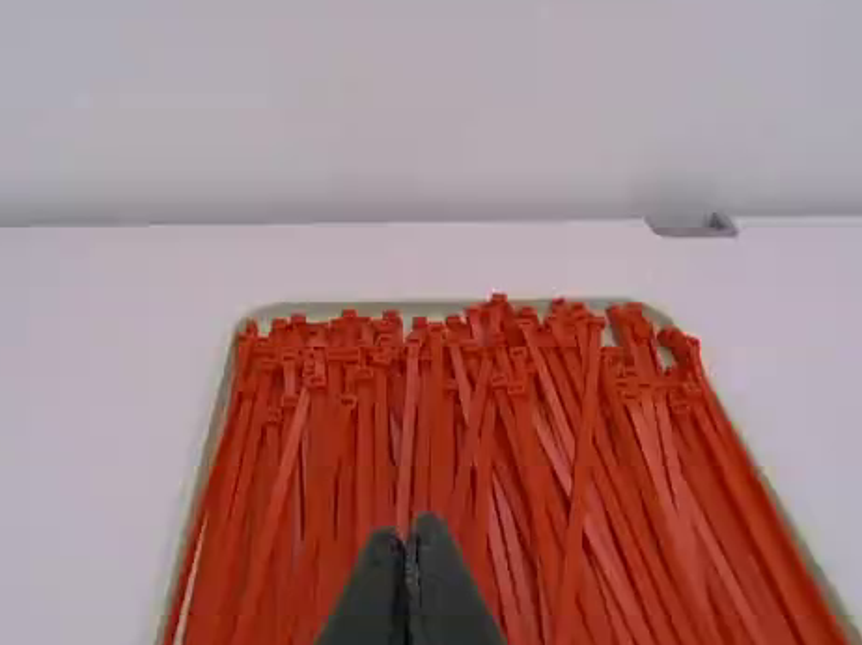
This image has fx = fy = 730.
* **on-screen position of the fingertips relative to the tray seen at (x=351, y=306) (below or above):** Below.
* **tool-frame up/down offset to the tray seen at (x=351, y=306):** 13.3 centimetres down.
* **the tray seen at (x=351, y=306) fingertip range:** 35.9 centimetres.
